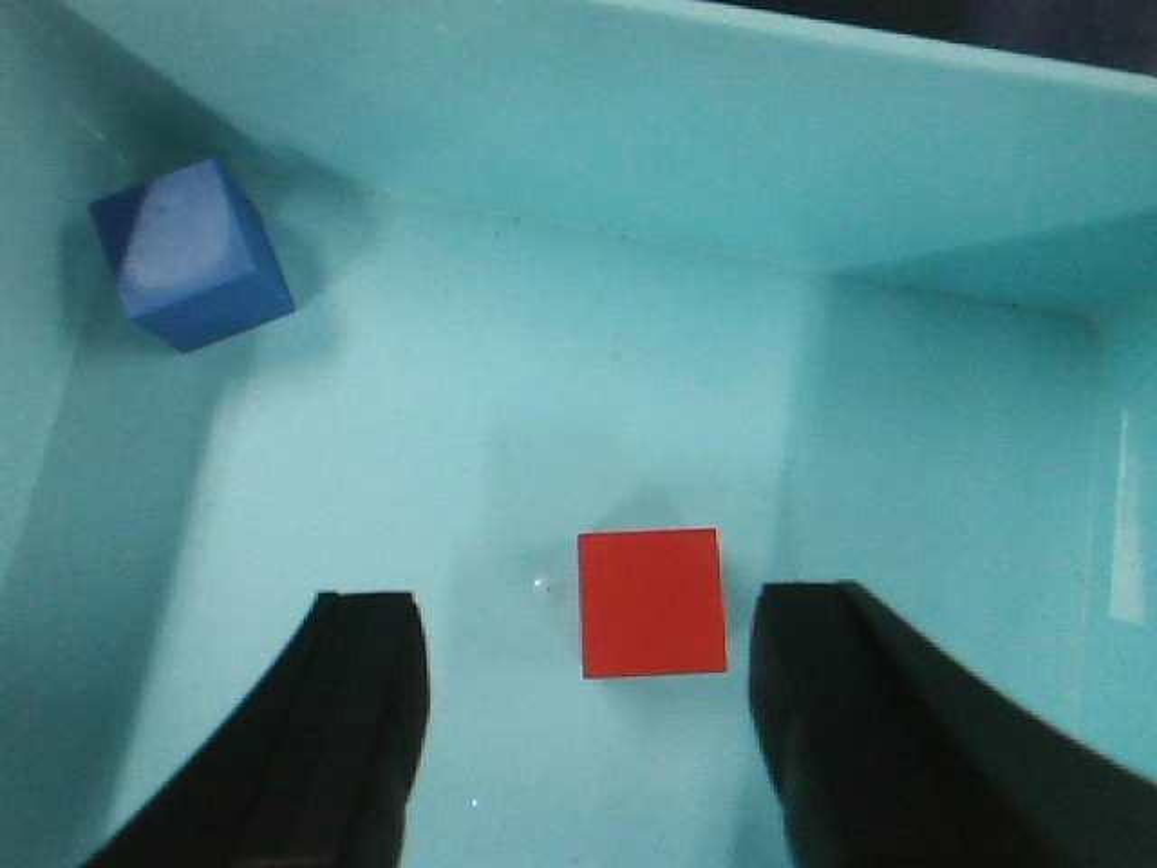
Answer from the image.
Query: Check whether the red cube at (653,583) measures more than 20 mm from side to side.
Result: yep
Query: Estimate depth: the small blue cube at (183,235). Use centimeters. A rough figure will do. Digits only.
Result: 23
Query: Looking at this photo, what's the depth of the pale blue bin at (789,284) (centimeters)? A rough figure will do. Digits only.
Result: 27
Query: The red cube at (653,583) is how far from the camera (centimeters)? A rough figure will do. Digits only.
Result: 22
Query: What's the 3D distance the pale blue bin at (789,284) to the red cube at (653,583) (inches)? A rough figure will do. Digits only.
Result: 4
